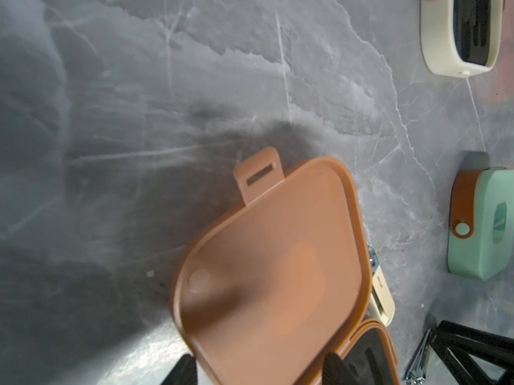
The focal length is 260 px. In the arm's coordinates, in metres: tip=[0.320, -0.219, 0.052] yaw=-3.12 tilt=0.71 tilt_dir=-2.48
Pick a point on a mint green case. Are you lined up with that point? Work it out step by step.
Mint green case: pixel (479, 253)
Where the gripper would land if lowered straight down: (239, 342)
Offset right in the image ~ 0.262 m
Offset up in the image ~ 0.009 m
Image right, in the arm's axes = (cos(yaw), sin(yaw)) = (cos(-3.12), sin(-3.12)) = (-1.000, -0.022)
Image up, in the arm's axes = (-sin(yaw), cos(yaw)) = (0.022, -1.000)
Move = offset right * image right + offset up * image up = 0.262 * (-1.000, -0.022) + 0.009 * (0.022, -1.000) = (-0.262, -0.015) m
Goal = tip + move = (0.320, -0.219) + (-0.262, -0.015) = (0.058, -0.234) m
Distance to move = sqrt((-0.262)**2 + (-0.015)**2) = 0.262 m
Lined up (within 0.02 m)? 0.262 >= 0.02, so no
